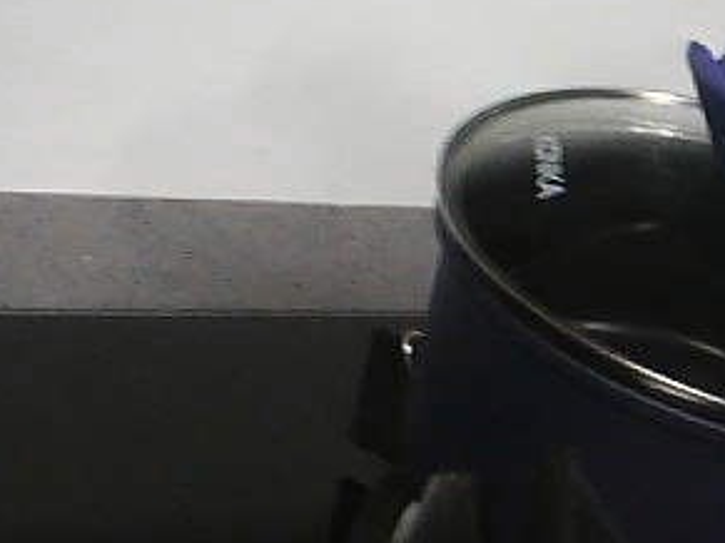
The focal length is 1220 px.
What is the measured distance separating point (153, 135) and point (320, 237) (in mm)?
88

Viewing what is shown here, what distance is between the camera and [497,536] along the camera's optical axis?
12.37 inches

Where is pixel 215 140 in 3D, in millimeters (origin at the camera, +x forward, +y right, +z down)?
(577, -67, -61)

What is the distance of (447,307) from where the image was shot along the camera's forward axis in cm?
31.3

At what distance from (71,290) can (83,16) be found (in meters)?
0.12

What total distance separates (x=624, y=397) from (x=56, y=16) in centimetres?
35.4

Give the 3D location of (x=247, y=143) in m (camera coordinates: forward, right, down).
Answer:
(0.581, -0.053, -0.060)

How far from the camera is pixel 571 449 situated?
27.8cm

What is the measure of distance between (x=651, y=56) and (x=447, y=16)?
10.8 centimetres

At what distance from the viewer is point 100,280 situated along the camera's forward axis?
0.52 metres

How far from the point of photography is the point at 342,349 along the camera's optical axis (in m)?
0.50

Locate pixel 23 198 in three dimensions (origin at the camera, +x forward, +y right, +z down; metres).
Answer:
(0.563, -0.147, -0.033)

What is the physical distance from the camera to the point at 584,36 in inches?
22.72

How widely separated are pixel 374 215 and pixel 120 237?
119 millimetres

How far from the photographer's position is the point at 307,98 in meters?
0.57

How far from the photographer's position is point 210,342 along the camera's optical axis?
496mm

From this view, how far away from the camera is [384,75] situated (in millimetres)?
572
